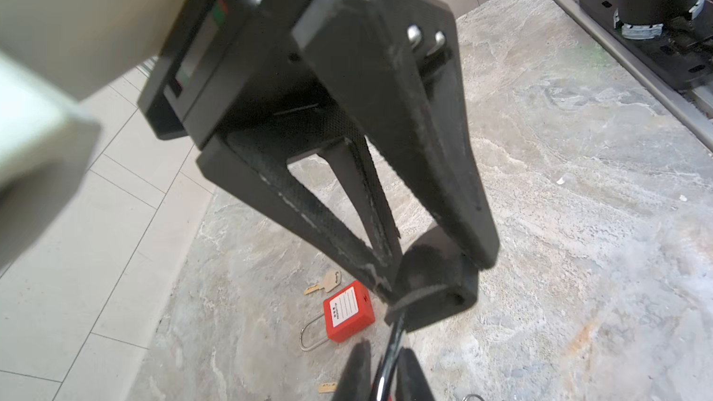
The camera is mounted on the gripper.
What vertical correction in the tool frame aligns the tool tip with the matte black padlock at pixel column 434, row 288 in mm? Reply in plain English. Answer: Looks like 23 mm up.
